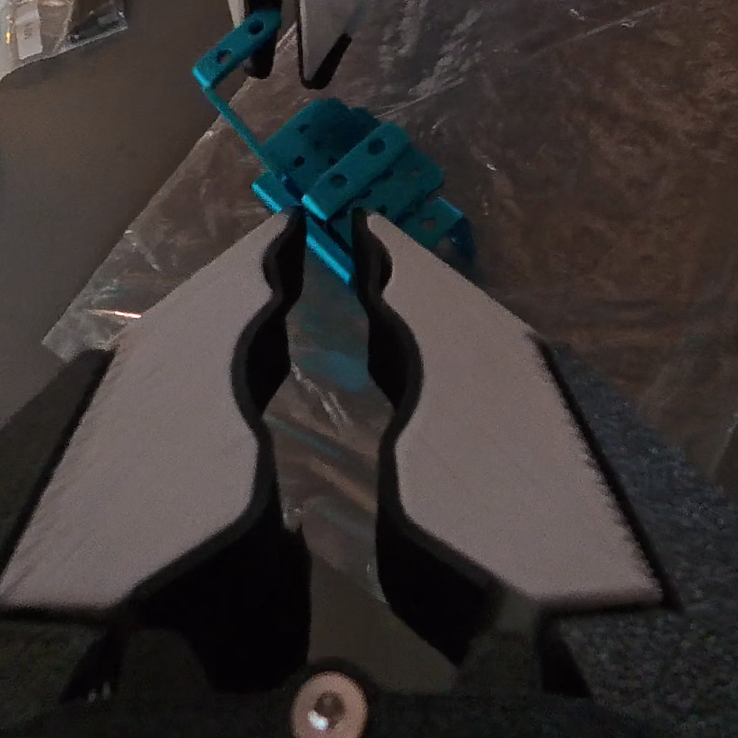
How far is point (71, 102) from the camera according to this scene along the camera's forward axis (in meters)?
0.237

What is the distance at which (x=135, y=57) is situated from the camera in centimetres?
23.6

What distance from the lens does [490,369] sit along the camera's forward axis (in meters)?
0.093

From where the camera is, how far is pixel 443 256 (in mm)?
178

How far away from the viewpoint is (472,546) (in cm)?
7.2

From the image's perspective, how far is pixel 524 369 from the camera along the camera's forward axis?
0.305ft

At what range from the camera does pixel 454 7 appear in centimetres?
20.7

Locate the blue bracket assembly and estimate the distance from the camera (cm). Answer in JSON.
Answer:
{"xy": [344, 163], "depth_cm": 15.8}

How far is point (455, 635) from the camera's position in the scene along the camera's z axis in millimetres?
78

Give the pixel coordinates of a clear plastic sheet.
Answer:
(665, 128)
